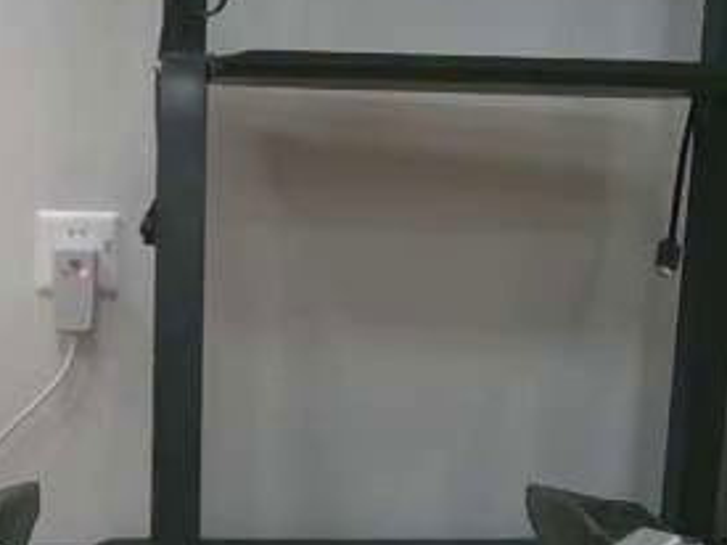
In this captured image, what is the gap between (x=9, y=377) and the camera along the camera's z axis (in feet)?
3.442

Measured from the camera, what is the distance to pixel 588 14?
1.117m

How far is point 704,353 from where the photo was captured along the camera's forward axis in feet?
3.452

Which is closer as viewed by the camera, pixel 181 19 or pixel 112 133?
pixel 181 19

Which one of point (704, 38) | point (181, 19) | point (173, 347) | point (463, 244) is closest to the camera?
point (173, 347)

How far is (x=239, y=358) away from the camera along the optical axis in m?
1.103

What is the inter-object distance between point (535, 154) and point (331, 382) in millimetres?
327

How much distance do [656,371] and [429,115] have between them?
1.283ft

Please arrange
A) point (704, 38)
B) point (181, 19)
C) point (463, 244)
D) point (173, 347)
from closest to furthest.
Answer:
point (173, 347), point (181, 19), point (704, 38), point (463, 244)

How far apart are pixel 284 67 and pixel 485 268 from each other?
17.46 inches

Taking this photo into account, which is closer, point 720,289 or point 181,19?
point 181,19

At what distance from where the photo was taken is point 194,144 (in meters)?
0.803

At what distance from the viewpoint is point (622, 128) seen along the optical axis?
1.150m

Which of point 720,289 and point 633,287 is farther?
point 633,287

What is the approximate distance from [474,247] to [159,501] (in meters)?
0.485

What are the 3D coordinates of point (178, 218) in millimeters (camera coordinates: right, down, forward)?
(-146, -42, 806)

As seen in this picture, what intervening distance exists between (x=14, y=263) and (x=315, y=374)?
342 millimetres

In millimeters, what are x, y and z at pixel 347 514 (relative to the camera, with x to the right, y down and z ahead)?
(-19, 270, 1154)

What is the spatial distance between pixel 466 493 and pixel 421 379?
0.144 m

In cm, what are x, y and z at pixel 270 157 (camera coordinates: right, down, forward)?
(-9.7, -11.9, 107.5)

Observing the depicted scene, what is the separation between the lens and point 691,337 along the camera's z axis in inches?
41.58

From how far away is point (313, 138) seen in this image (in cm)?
108.1

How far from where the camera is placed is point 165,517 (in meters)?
0.794
